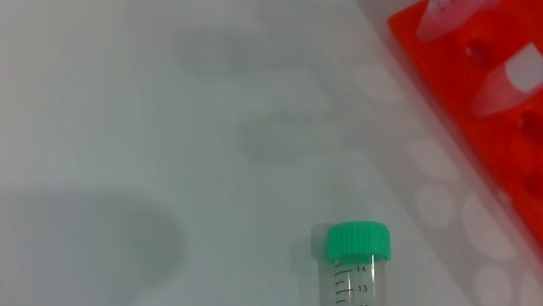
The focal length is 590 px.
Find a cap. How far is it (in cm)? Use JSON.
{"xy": [353, 241], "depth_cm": 18.9}
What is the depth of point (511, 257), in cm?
22.4
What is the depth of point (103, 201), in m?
0.188
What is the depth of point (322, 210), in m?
0.208
